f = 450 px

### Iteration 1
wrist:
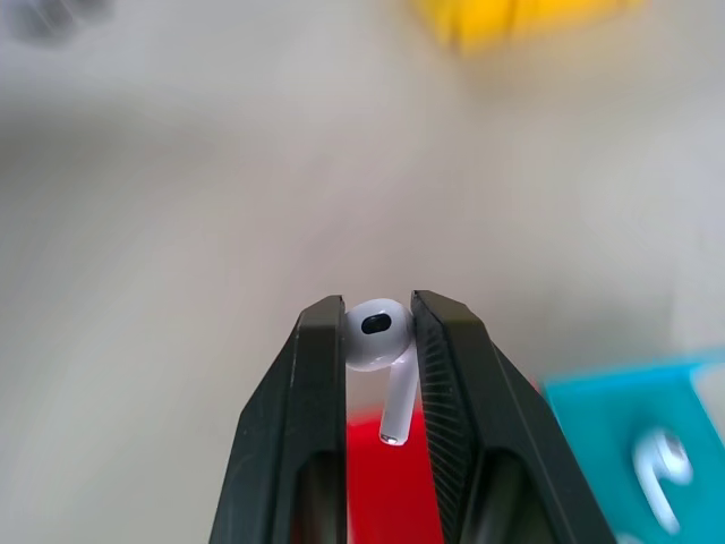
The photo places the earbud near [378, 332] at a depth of 10 centimeters.
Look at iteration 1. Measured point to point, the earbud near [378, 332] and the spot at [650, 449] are 14 centimeters apart.

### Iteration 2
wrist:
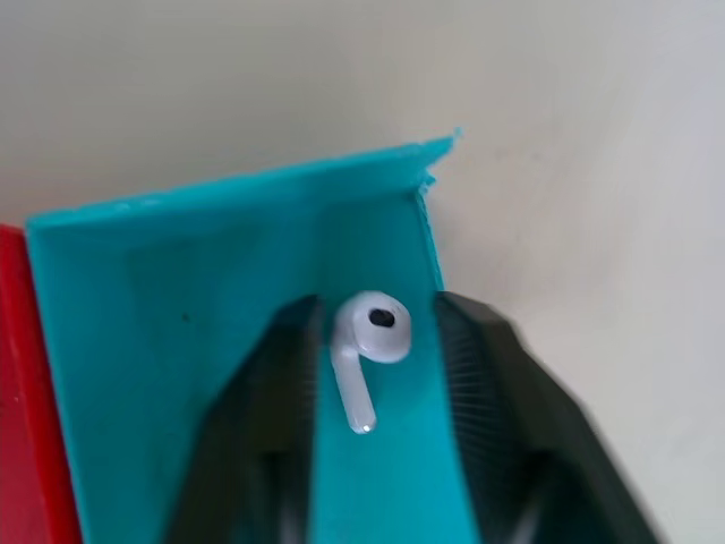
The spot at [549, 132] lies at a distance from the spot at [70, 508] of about 15 centimeters.
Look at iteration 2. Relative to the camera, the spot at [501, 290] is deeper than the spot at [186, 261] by 2 centimeters.
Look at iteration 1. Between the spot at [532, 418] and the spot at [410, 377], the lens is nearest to the spot at [532, 418].
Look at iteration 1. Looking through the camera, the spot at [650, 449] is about 17 centimeters away.
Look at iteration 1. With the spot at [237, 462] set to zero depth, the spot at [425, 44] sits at 22 centimeters.
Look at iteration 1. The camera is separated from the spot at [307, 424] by 6 centimeters.
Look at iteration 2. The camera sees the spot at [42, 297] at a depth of 8 centimeters.
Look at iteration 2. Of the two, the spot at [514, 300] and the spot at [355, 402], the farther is the spot at [514, 300].
